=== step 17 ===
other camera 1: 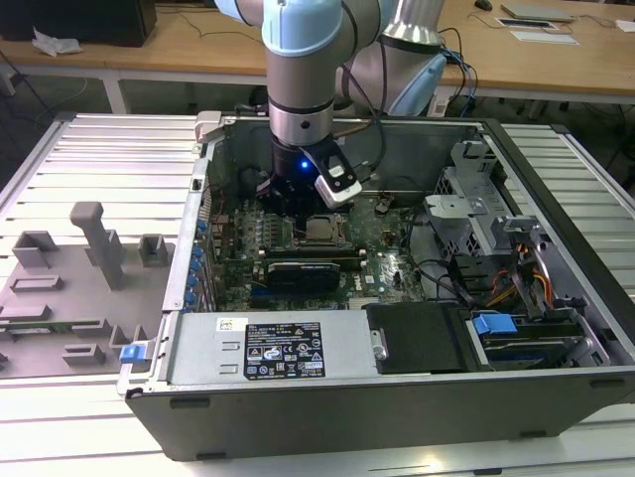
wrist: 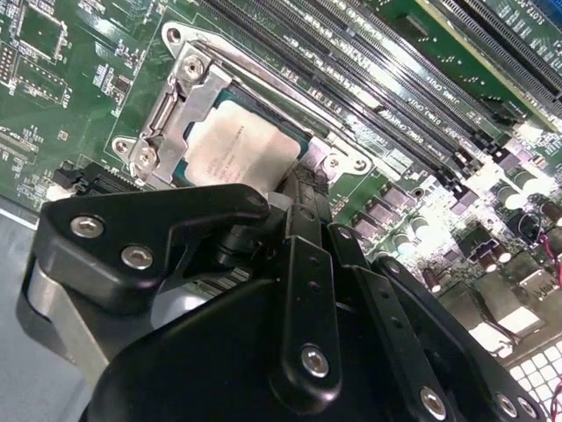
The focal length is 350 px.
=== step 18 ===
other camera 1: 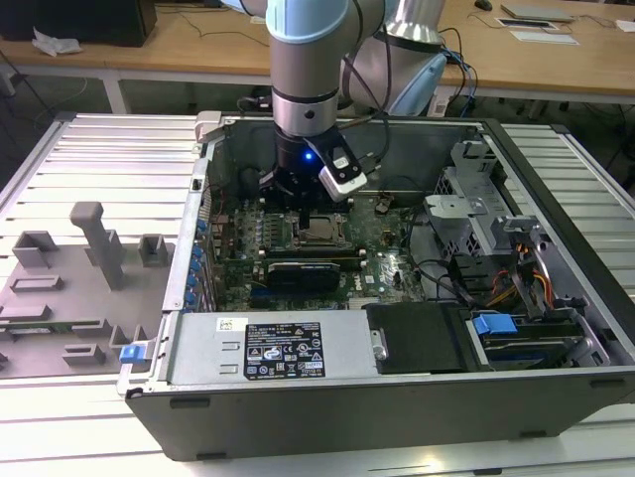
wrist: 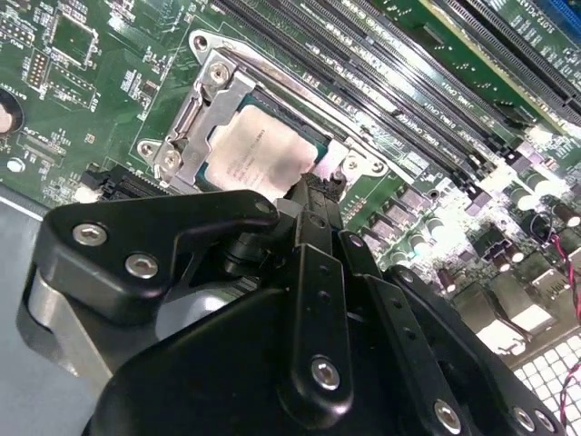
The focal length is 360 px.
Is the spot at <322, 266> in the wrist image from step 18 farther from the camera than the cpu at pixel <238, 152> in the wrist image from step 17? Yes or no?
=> No.
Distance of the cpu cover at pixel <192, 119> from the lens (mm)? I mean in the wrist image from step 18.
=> 156 mm.
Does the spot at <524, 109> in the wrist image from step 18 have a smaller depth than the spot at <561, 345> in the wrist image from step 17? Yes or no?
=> Yes.
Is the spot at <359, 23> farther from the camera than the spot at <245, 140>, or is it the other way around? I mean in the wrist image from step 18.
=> The spot at <245, 140>.
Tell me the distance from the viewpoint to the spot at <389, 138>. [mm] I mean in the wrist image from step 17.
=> 151 mm.
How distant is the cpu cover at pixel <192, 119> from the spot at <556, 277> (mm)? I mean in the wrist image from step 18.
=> 192 mm.
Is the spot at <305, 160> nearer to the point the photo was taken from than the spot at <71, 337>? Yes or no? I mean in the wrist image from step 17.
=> No.
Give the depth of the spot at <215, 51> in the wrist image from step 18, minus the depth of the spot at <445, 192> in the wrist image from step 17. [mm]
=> -21 mm.
